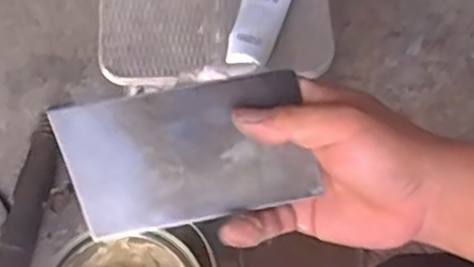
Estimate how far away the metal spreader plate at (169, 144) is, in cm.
36.2
